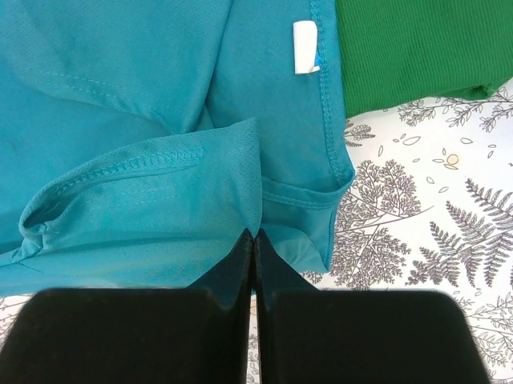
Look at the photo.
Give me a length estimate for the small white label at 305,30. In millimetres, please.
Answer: 26 millimetres or so.
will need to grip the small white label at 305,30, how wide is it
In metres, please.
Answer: Probably around 0.011 metres.
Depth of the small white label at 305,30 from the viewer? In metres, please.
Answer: Maybe 0.159 metres.
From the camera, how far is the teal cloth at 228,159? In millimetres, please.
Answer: Its depth is about 154 millimetres.
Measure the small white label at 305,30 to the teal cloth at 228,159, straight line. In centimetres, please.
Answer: Just about 7.7 centimetres.
